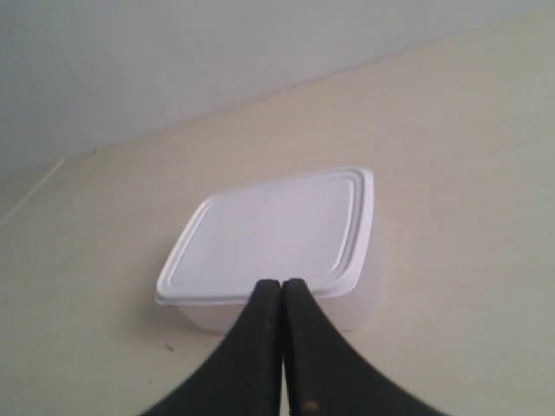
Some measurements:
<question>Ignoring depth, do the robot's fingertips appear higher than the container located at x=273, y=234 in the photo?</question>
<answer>no</answer>
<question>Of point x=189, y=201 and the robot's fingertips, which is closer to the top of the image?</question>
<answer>point x=189, y=201</answer>
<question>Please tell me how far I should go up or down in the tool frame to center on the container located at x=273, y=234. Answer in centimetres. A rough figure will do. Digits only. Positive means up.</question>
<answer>-8</answer>
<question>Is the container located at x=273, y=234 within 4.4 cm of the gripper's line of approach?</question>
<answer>no</answer>
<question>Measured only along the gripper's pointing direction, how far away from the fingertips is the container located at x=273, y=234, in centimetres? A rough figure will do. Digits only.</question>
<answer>21</answer>
